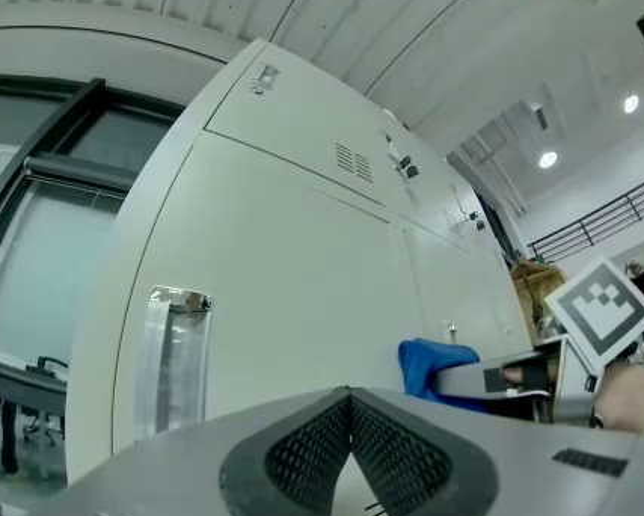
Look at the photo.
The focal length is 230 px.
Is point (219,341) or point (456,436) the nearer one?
point (456,436)
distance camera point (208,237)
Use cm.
about 17.5 centimetres
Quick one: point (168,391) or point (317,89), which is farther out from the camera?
point (317,89)
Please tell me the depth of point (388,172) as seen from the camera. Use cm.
about 39.9 centimetres
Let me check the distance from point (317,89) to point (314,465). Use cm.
about 56.0 centimetres
